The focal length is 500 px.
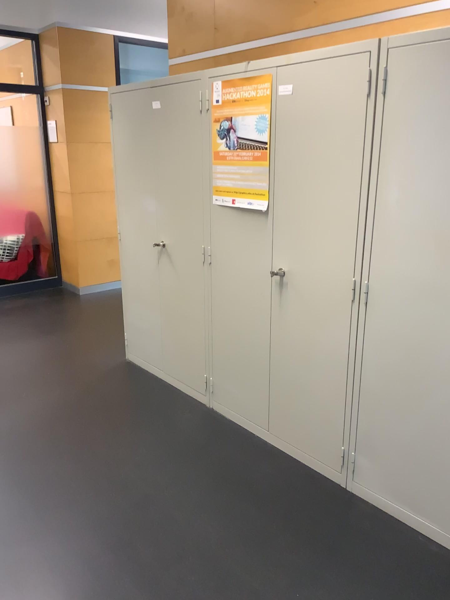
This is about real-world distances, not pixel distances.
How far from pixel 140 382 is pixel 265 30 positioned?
229 cm

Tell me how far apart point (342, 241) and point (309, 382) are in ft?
2.32

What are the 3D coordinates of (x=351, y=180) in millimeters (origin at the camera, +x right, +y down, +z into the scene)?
(510, -451, 1997)

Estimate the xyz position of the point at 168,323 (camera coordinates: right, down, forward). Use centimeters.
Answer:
(-36, 20, 325)

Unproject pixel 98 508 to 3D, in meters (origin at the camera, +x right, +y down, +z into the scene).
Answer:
(-0.55, 0.94, 2.18)

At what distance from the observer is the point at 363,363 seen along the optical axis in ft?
6.98

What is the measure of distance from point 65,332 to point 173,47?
7.98ft

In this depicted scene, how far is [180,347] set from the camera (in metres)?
3.19

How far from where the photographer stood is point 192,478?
240 centimetres

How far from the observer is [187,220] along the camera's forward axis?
2.88 meters

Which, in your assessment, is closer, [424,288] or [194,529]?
[424,288]

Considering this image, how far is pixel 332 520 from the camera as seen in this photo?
2109mm

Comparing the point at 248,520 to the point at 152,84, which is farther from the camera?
the point at 152,84

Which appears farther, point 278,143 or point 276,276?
point 276,276

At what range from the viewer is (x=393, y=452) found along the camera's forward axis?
6.84 ft

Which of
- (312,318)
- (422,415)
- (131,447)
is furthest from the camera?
(131,447)

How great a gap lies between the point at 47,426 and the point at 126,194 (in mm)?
1548

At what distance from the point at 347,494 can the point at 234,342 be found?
95 centimetres

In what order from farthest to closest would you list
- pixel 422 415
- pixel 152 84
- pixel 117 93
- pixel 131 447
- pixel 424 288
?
1. pixel 117 93
2. pixel 152 84
3. pixel 131 447
4. pixel 422 415
5. pixel 424 288

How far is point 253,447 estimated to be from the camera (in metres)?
2.64

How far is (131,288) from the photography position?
3549 mm

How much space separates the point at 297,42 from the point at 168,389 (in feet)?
7.20

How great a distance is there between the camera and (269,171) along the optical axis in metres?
2.31
